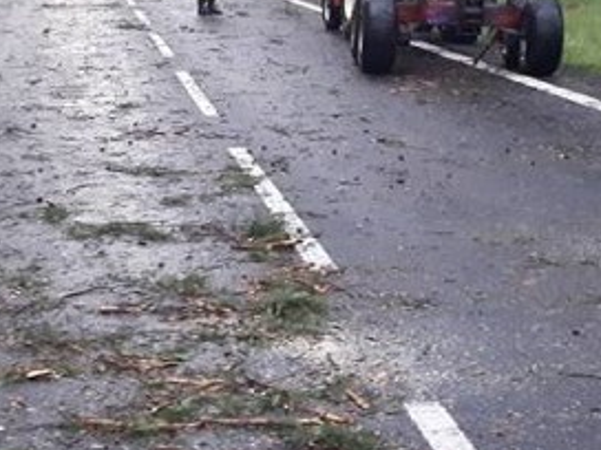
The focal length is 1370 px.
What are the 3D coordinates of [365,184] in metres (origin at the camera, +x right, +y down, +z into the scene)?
(0.44, -0.29, 9.72)

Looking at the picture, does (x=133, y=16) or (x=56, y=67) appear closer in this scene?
(x=56, y=67)

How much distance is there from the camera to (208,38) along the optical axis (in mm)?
21179

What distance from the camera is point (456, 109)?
45.0 ft

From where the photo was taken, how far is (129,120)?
12584 mm

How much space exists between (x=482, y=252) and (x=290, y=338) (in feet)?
6.80

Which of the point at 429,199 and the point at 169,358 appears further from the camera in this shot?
the point at 429,199

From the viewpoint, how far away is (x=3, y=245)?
24.9 ft

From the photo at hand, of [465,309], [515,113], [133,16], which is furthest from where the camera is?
[133,16]

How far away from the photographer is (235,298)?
6646 mm

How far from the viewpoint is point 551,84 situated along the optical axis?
15965 mm

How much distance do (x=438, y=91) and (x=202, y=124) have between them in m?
3.68

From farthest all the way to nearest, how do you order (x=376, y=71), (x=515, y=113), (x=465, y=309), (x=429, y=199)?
1. (x=376, y=71)
2. (x=515, y=113)
3. (x=429, y=199)
4. (x=465, y=309)

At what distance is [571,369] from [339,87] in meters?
9.80

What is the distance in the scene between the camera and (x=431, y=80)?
16.2m

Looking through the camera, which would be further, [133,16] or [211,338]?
[133,16]

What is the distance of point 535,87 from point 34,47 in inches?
297

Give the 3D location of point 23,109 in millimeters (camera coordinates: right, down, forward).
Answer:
(-2704, -1127, 13203)

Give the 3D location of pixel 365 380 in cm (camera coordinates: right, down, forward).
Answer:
(25, 61, 557)

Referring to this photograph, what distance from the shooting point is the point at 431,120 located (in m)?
13.0

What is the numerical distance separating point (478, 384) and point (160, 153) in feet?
18.6

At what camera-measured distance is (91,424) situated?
16.3ft

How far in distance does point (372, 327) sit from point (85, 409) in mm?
1637
